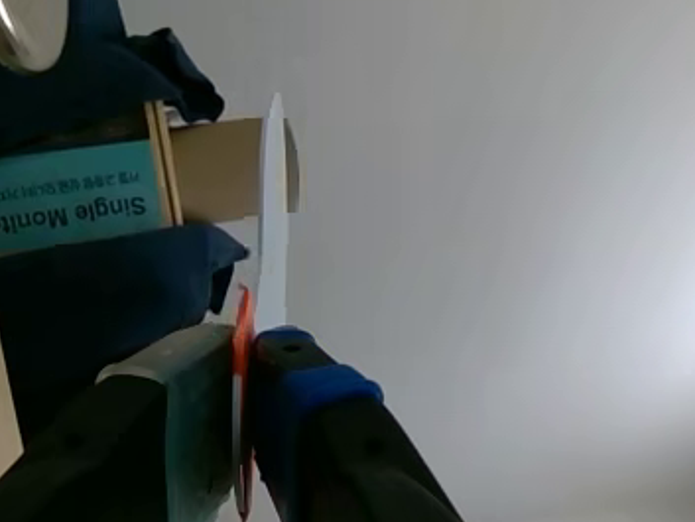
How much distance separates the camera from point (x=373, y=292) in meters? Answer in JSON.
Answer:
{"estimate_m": 1.41}
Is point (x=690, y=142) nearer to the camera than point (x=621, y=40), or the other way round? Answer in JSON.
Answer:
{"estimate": "point (x=621, y=40)"}
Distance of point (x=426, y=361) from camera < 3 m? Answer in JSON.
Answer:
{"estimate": true}
